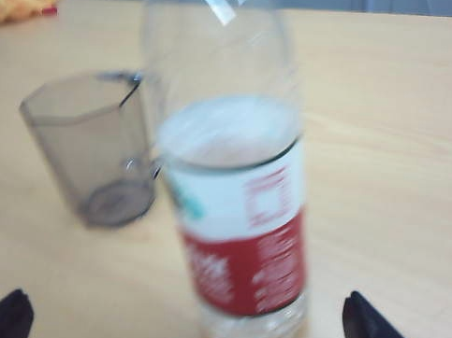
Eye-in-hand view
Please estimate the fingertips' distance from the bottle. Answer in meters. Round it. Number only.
0.07
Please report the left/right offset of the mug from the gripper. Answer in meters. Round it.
left 0.08
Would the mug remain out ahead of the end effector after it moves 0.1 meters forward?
Yep
